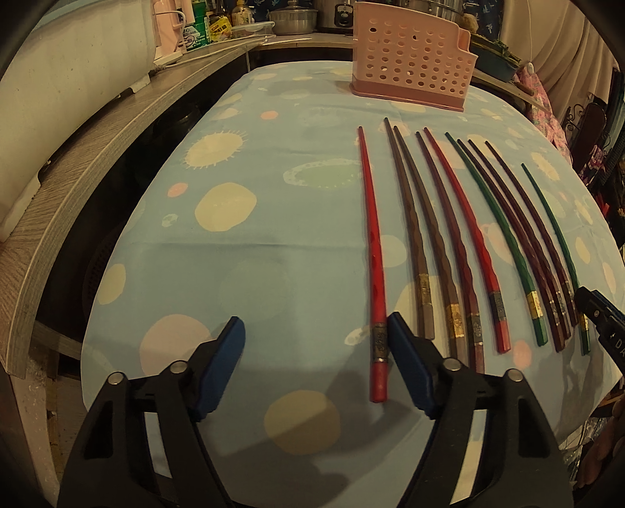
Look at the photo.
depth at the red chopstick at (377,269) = 13.6 centimetres
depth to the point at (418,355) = 7.8 centimetres
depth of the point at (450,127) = 23.7 centimetres
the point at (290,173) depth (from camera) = 18.5 centimetres
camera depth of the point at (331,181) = 17.8 centimetres
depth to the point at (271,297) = 12.9 centimetres
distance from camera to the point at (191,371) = 6.9 centimetres
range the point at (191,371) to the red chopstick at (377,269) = 11.0 centimetres
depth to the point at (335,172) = 18.5 centimetres
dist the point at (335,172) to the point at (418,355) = 15.0 centimetres
